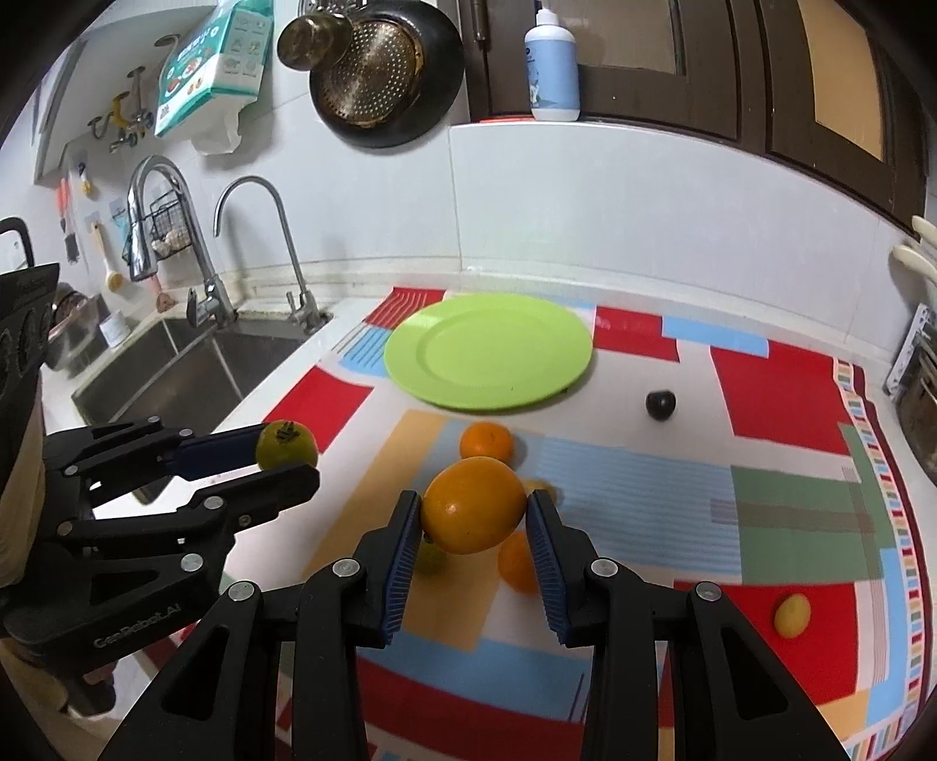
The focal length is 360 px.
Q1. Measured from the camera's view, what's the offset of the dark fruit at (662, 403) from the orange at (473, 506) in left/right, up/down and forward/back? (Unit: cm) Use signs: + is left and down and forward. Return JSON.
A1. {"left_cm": -17, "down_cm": -3, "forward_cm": 18}

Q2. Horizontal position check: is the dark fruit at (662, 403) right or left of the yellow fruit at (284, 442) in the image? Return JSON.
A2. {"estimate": "right"}

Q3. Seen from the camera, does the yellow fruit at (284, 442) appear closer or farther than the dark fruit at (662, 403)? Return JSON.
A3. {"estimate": "closer"}

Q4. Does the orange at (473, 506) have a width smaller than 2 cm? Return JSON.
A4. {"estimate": false}

